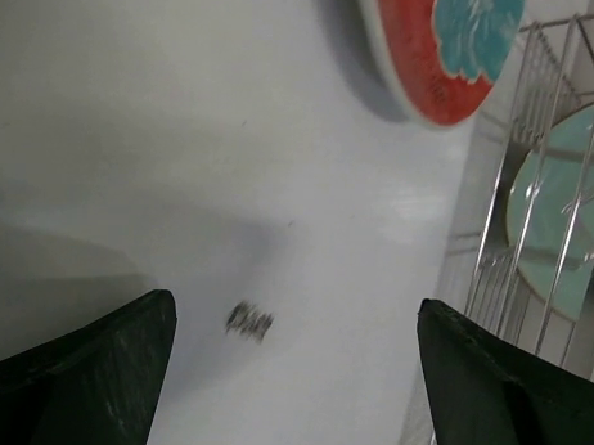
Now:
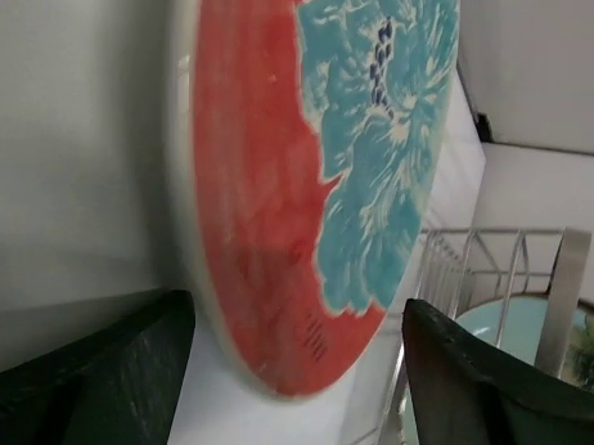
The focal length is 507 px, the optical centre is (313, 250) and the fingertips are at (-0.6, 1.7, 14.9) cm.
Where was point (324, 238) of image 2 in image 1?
[439, 5]
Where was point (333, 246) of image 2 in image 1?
[447, 15]
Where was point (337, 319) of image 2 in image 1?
[452, 80]
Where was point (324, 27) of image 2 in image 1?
out of view
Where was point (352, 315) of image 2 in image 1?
[465, 81]
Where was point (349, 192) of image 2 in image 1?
out of view
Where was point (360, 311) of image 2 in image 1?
[471, 80]
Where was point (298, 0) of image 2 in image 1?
out of view
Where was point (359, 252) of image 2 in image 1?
[468, 28]
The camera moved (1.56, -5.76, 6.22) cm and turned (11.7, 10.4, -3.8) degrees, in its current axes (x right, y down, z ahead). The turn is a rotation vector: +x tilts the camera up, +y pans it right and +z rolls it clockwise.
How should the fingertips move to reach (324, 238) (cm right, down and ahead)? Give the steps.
Match in image 1: (439, 5)
Lens distortion: small
Without the rotation = (439, 5) rotated by (-11.7, -10.4, 3.8) degrees = (350, 133)
Parallax in y = 133 - 238 = -105 px
Pixels from centre = 133 - 250 = -117 px
Depth = (focal length × move down - pixels from centre × move ahead) / parallax = (507 × (-5.76) - (-117) × 6.22) / (-105) = (-2920.32 - (-727.74)) / (-105) = -2192.58 / (-105) = 20.9 cm
Right of the camera = (x - centre x) × depth / focal length = (324 - 313) × 20.9 / 507 = 0.5 cm
Down from the camera = (y - centre y) × depth / focal length = (238 - 250) × 20.9 / 507 = -0.5 cm
From the fingertips = (right, down, depth) - fingertips = (0.5, -0.5, 20.9) - (-0.6, 1.7, 14.9) = (1.1, -2.2, 6.0) cm
Between the fingers? no
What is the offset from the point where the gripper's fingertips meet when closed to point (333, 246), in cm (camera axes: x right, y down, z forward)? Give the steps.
Match in image 1: (447, 15)
Lens distortion: small
Without the rotation = (447, 15) rotated by (-11.7, -10.4, 3.8) degrees = (357, 142)
Parallax in y = 142 - 246 = -104 px
Pixels from centre = 142 - 250 = -108 px
Depth = (focal length × move down - pixels from centre × move ahead) / parallax = (507 × (-5.76) - (-108) × 6.22) / (-104) = (-2920.32 - (-671.76)) / (-104) = -2248.56 / (-104) = 21.6 cm
Right of the camera = (x - centre x) × depth / focal length = (333 - 313) × 21.6 / 507 = 0.9 cm
Down from the camera = (y - centre y) × depth / focal length = (246 - 250) × 21.6 / 507 = -0.2 cm
From the fingertips = (right, down, depth) - fingertips = (0.9, -0.2, 21.6) - (-0.6, 1.7, 14.9) = (1.5, -1.9, 6.7) cm
Between the fingers? no
